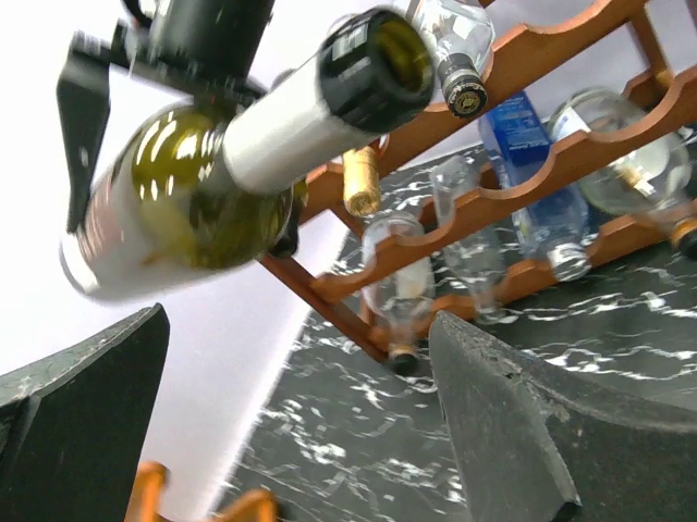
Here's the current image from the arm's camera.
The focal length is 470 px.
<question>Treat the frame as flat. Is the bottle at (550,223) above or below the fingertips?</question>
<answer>Above</answer>
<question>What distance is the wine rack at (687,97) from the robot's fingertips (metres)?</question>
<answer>0.389 meters</answer>
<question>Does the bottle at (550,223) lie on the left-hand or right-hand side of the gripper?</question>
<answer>Right</answer>
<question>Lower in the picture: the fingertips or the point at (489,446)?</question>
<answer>The point at (489,446)</answer>
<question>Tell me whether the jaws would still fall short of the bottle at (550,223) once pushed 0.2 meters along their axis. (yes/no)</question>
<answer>Yes</answer>
